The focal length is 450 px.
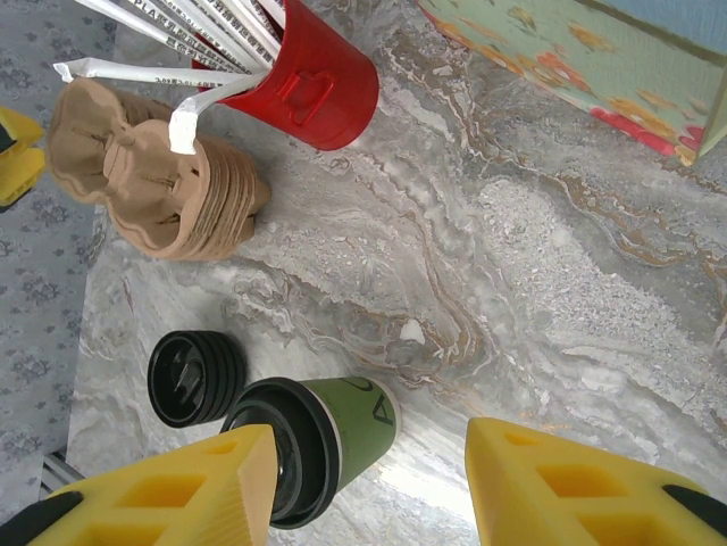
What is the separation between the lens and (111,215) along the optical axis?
0.386 meters

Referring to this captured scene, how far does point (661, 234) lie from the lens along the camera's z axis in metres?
0.261

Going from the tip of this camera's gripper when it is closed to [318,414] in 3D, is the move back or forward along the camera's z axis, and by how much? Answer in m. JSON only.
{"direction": "forward", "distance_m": 0.163}

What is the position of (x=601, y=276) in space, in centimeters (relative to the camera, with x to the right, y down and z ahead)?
(14.8, 0.2, 27.7)

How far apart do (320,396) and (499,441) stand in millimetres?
208

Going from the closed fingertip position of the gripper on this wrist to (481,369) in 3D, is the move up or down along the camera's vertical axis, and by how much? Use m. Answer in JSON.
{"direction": "down", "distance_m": 0.033}

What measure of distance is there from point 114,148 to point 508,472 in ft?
1.423

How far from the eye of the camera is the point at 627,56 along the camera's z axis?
177 mm

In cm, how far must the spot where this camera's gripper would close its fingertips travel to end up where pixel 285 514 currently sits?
19.3

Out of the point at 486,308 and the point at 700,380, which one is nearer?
the point at 700,380

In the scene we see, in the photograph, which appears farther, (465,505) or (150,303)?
(150,303)

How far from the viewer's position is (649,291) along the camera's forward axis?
0.263 metres

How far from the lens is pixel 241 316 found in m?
0.453

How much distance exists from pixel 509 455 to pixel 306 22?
305mm

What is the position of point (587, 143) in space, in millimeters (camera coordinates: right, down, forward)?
(144, -84, 285)

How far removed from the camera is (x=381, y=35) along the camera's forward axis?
37.8cm

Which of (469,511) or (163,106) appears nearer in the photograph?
(469,511)

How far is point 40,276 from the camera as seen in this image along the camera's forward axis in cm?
64.2

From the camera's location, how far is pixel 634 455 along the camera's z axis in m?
0.262

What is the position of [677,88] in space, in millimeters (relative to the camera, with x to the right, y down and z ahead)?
(124, -73, 174)

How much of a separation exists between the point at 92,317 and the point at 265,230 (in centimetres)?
34.8

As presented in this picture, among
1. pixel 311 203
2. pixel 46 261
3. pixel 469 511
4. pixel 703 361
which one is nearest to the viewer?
pixel 703 361

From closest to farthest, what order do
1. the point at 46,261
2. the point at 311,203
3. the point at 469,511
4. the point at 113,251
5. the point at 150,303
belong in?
1. the point at 469,511
2. the point at 311,203
3. the point at 150,303
4. the point at 113,251
5. the point at 46,261

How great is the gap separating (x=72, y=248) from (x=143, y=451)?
341mm

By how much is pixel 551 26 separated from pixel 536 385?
0.693ft

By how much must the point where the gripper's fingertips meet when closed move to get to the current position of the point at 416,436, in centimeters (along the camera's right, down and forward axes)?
(3.8, 8.9, 24.6)

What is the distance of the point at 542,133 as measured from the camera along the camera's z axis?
30.1cm
